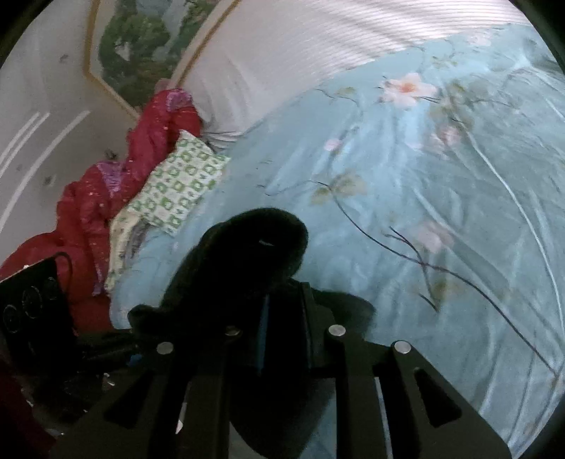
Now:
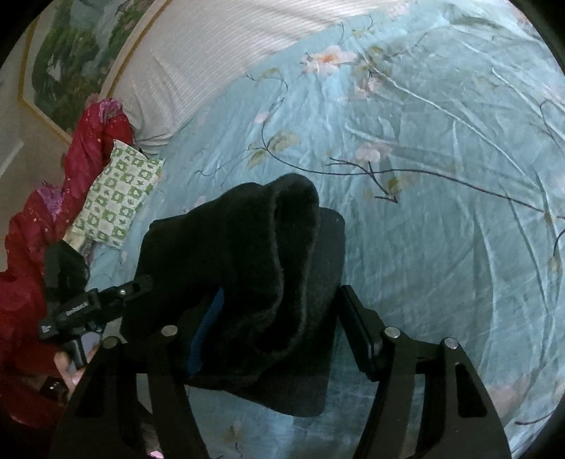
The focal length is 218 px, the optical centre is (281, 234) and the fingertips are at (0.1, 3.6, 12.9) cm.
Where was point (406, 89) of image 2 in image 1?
[485, 157]
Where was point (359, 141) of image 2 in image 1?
[423, 216]
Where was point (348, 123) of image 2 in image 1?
[418, 185]
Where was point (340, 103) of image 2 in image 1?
[414, 153]
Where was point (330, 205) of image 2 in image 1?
[377, 284]
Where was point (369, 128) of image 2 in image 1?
[438, 202]
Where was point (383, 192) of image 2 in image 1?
[428, 294]
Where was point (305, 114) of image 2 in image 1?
[376, 157]
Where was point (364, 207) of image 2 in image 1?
[406, 302]
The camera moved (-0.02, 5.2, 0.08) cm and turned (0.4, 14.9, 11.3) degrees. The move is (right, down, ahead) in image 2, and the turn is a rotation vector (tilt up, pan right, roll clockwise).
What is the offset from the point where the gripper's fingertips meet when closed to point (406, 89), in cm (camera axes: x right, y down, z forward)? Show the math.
Same point in image 1: (485, 157)
Lens distortion: too large to triangulate
Estimated depth ≈ 16.1 cm
Right of the camera ≈ 13.1 cm
Down from the camera ≈ -15.1 cm
Offset = (right, down, depth) - fingertips = (13.1, -15.1, 16.1) - (0.1, 3.6, 12.9) = (13.0, -18.7, 3.2) cm
Between the fingers? no
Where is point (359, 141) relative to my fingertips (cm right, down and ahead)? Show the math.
Same point in image 1: (423, 216)
Lens distortion: too large to triangulate
Estimated depth ≈ 17.7 cm
Right of the camera ≈ 7.1 cm
Down from the camera ≈ -8.5 cm
Offset = (right, down, depth) - fingertips = (7.1, -8.5, 17.7) - (0.1, 3.6, 12.9) = (7.0, -12.1, 4.8) cm
Between the fingers? no
